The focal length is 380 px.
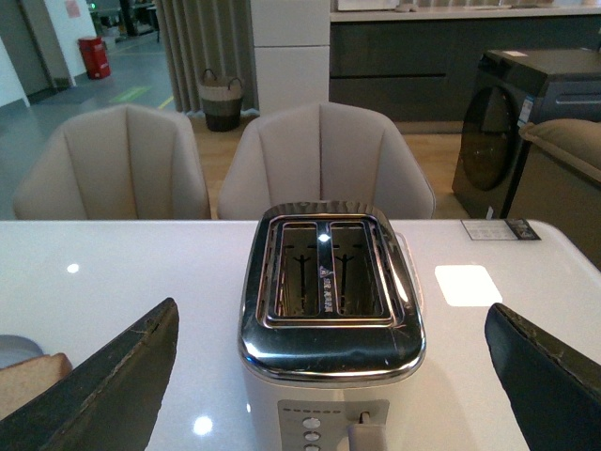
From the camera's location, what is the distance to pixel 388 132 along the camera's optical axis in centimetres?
88.8

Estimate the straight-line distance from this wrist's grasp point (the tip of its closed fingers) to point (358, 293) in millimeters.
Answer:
373

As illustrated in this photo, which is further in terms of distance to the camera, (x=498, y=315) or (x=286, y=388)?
(x=286, y=388)

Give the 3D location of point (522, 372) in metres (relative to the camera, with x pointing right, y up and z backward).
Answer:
(0.051, -0.033, -0.085)

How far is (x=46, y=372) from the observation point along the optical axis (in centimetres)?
39.4

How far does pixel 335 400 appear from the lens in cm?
27.0

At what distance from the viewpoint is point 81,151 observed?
93.6 centimetres

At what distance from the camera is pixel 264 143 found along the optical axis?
879 mm

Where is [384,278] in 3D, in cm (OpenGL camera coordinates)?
(7.8, -4.5, -34.6)

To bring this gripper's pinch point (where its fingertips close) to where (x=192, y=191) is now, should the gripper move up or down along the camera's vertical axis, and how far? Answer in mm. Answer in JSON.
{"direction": "up", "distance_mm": 114}

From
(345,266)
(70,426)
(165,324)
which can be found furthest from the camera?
(345,266)

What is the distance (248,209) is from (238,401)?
48.3 centimetres

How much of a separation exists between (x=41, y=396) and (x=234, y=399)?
0.42 m

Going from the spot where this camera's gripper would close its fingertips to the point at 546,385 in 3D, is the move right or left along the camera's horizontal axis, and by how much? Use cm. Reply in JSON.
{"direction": "right", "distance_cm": 4.4}

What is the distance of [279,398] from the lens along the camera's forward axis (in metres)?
0.27

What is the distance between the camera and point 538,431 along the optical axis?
81mm

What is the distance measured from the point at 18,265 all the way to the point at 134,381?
764 mm

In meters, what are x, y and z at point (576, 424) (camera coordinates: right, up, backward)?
(0.053, -0.037, -0.071)

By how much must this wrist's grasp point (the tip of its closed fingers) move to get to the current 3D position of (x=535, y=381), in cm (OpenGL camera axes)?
(4.3, -1.0, 2.0)

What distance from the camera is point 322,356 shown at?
0.882 ft

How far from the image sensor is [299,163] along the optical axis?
0.90m

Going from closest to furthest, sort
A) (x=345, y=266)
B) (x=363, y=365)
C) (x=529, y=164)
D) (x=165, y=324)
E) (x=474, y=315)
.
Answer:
1. (x=165, y=324)
2. (x=363, y=365)
3. (x=345, y=266)
4. (x=474, y=315)
5. (x=529, y=164)

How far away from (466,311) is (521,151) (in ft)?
4.67

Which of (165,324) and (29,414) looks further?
(165,324)

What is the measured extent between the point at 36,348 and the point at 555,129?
68.09 inches

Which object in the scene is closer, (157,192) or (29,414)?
(29,414)

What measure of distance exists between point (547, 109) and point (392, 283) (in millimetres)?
1645
